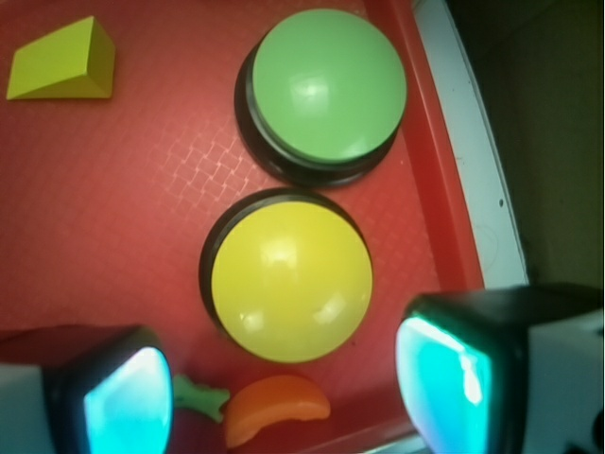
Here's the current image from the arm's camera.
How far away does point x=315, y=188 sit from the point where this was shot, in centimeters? 16.7 centimeters
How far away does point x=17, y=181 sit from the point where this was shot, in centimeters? 15.4 centimeters
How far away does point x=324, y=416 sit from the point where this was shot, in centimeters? 16.6 centimeters
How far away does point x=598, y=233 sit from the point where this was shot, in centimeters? 14.9 centimeters
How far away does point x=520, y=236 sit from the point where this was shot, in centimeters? 18.2 centimeters
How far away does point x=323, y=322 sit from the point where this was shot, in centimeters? 13.5 centimeters
